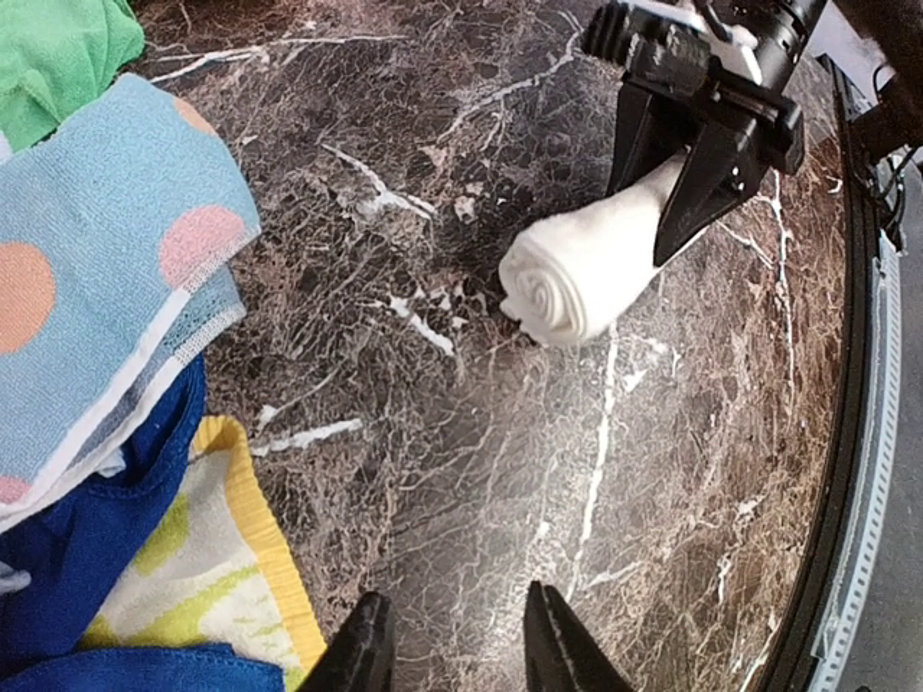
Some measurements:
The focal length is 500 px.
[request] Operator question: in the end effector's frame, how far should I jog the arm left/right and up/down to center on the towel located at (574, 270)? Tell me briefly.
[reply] You'd move 0.048 metres right and 0.036 metres up.
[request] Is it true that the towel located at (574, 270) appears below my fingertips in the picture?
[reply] No.
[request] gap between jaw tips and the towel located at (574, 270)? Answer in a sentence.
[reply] Measured at the fingertips, my distance to the towel located at (574, 270) is 0.143 metres.
